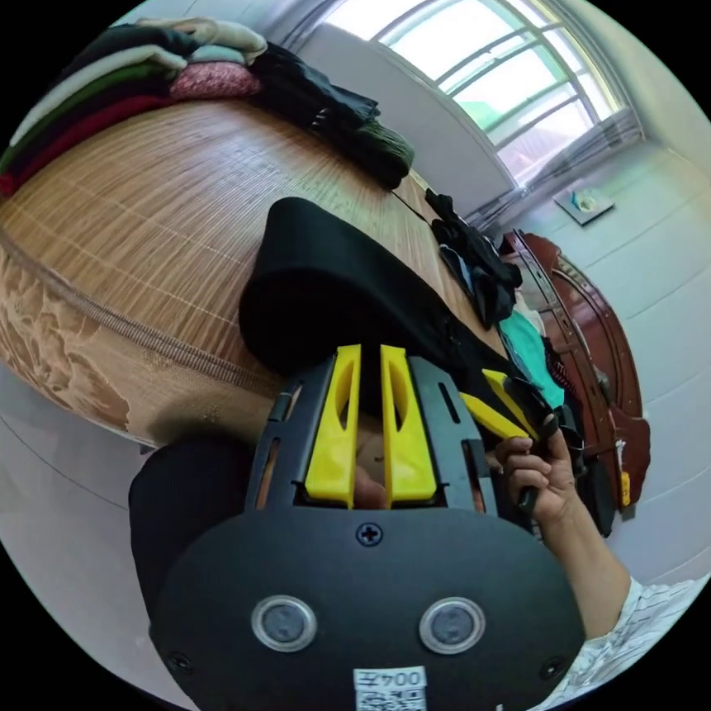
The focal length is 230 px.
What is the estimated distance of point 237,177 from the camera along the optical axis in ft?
0.851

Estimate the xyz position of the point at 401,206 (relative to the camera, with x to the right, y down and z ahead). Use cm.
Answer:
(14.4, -48.1, 65.7)

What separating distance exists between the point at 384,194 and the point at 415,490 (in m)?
0.761

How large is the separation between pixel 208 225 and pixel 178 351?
152 mm

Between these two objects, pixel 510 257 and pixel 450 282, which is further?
pixel 510 257

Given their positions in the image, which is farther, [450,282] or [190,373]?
[450,282]

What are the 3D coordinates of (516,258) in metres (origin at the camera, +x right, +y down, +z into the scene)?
(1.442, -0.878, 1.690)

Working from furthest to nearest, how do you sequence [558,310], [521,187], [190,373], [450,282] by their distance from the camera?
[521,187] → [558,310] → [450,282] → [190,373]

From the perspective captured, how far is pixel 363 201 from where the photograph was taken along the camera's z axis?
0.482 metres

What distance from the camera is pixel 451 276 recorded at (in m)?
0.660

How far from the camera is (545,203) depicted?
170.8 centimetres

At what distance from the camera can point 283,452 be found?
72 mm

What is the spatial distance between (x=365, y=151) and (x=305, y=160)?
275mm

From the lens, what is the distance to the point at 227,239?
213 mm

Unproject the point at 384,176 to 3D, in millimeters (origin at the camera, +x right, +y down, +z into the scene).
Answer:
(85, -576, 618)

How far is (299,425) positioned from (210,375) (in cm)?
12.1

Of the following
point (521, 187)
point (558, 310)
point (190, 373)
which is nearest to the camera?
point (190, 373)

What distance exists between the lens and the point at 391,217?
54.3 centimetres

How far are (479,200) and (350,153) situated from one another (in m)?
2.213

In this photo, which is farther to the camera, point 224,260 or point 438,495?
point 224,260

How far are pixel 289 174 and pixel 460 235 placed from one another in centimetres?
69.4

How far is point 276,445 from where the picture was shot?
0.077m

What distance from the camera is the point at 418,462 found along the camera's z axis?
0.068m
